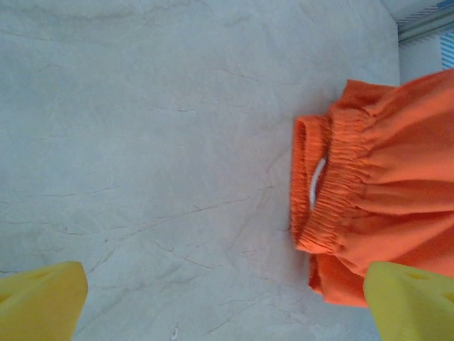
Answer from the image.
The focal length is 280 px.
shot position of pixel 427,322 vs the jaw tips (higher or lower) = lower
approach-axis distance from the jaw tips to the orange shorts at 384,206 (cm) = 15
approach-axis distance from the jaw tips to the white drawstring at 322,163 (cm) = 21
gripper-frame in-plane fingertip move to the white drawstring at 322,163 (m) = right by 0.11, down by 0.05
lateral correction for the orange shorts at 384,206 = right
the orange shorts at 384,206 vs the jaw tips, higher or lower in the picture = higher
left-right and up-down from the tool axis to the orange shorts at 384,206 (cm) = right by 15, down by 7
